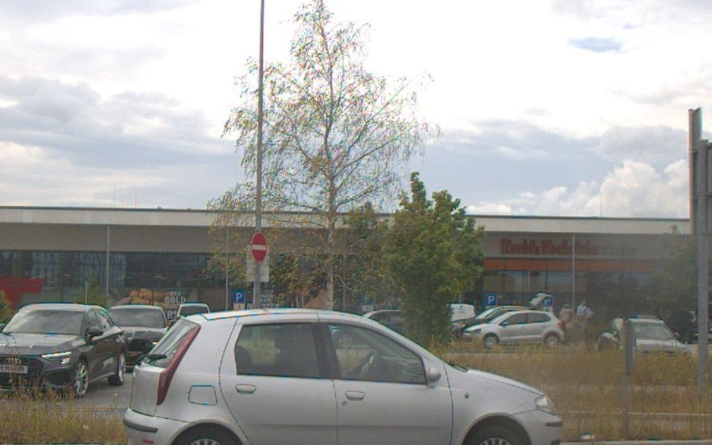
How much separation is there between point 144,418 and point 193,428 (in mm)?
404

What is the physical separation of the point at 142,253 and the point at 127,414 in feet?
206

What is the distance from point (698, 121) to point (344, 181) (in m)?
8.47

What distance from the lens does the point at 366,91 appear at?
28229mm

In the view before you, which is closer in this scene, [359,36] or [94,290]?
[359,36]

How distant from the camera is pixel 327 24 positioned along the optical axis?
28504mm

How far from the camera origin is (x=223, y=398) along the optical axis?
10175 mm

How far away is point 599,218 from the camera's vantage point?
237 feet

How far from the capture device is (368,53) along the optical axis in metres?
28.5

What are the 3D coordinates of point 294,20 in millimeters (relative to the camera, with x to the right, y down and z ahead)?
(-1376, -4260, 28329)

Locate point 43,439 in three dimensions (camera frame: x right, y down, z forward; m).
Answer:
(-3.14, 2.09, 12.63)

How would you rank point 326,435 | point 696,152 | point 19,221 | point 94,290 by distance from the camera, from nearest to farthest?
point 326,435 → point 696,152 → point 19,221 → point 94,290

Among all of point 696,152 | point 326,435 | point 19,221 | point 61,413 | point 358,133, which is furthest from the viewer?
point 19,221

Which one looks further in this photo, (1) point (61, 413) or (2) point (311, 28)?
(2) point (311, 28)

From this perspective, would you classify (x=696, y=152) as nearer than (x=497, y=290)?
Yes

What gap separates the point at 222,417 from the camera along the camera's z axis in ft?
33.3

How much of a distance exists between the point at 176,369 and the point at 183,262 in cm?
6268

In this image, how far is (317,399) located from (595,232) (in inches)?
2534

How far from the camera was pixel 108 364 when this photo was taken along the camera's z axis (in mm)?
10254

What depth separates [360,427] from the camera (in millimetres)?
10433

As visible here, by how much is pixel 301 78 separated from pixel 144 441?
735 inches

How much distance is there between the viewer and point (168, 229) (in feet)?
236

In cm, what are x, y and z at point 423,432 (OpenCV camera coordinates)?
(55, 166, 1062)
